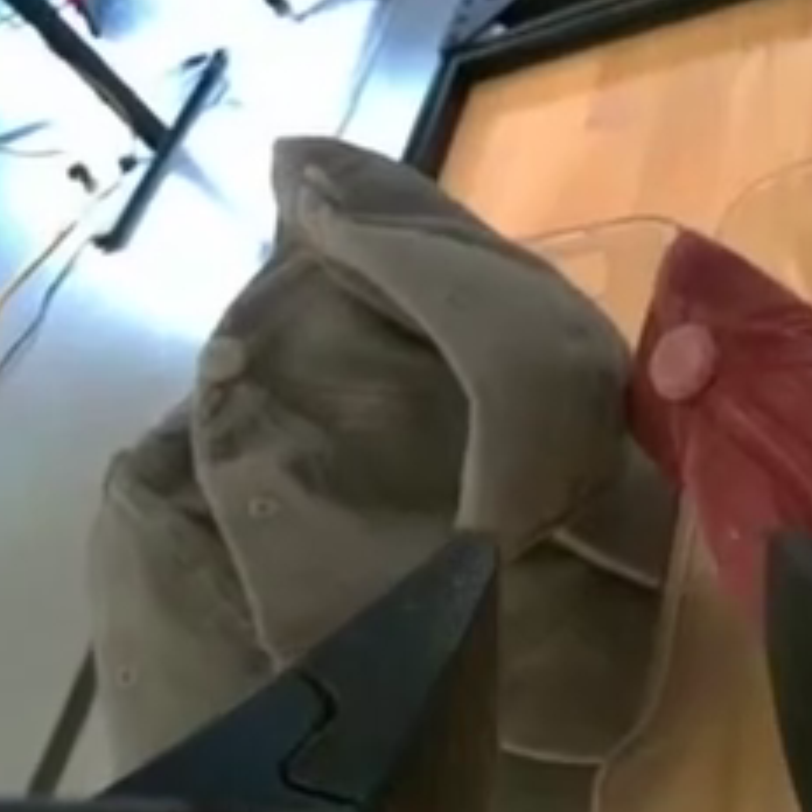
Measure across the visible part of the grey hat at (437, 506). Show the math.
True size ≈ 17.4 cm
Endpoints: (139, 437), (667, 560)
Apparent size = √((667 - 139)² + (560 - 437)²) = 542 px
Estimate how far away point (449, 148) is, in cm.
73.2
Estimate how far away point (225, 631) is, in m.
0.31
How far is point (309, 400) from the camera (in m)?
0.35
